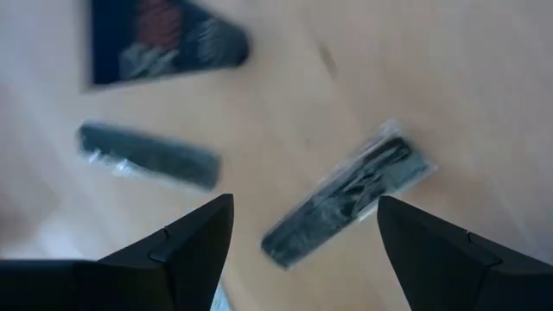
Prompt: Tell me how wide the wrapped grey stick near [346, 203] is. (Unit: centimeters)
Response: Roughly 3.2 cm.

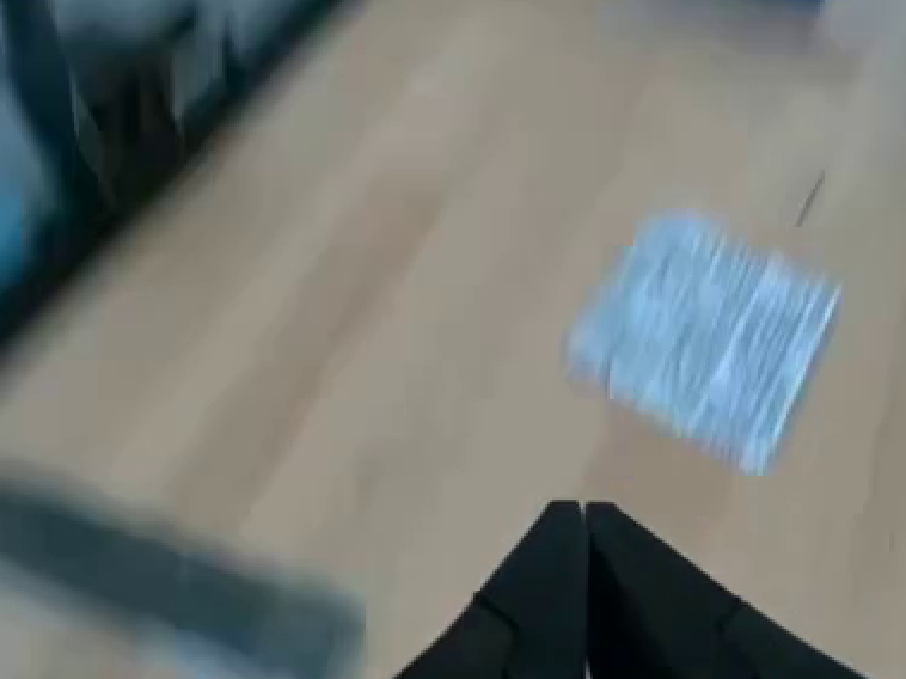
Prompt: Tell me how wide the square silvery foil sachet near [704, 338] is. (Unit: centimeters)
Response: Roughly 8.6 cm.

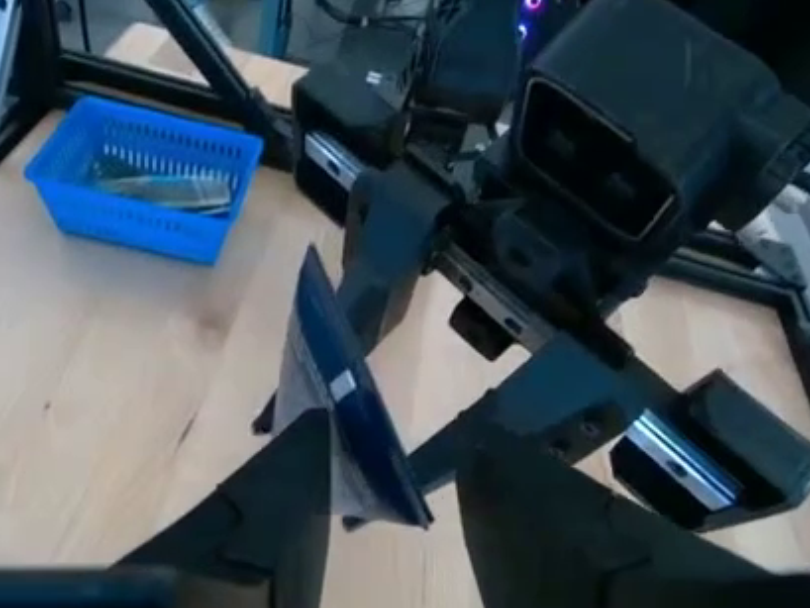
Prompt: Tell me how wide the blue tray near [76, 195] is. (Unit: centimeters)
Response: Roughly 15.8 cm.

